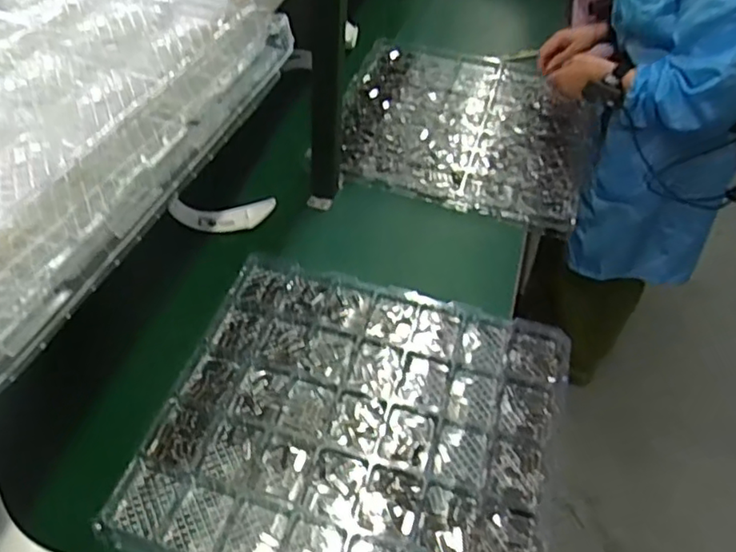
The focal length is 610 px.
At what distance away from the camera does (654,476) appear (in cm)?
155.2

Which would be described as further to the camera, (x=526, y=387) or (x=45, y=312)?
(x=526, y=387)

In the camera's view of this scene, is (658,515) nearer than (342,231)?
No

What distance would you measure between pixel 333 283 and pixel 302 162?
0.257 m

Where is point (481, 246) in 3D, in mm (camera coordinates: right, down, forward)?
(198, -50, 1118)

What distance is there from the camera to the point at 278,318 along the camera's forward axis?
0.928m

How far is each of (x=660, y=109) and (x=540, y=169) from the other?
0.216m

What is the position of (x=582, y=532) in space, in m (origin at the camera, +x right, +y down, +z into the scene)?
(0.532, 0.641, 1.533)

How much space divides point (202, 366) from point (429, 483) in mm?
351

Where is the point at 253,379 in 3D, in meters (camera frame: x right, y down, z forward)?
(-0.162, 0.147, 0.845)

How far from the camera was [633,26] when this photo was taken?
1148 millimetres

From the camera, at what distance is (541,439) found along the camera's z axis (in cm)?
82.4

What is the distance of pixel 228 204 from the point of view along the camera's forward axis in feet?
3.606

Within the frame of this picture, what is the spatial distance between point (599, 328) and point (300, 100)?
98.0 cm

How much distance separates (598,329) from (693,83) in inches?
28.11

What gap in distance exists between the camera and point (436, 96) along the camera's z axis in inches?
55.04

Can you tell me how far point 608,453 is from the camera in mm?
1594

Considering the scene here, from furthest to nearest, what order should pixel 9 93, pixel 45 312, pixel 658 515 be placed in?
1. pixel 658 515
2. pixel 9 93
3. pixel 45 312

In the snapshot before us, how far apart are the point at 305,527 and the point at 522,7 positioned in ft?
5.026

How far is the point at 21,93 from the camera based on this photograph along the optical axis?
0.446 m

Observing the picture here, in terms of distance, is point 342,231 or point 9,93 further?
point 342,231

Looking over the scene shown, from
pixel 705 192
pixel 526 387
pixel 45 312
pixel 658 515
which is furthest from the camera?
pixel 658 515

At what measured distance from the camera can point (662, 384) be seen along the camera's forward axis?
5.478 ft
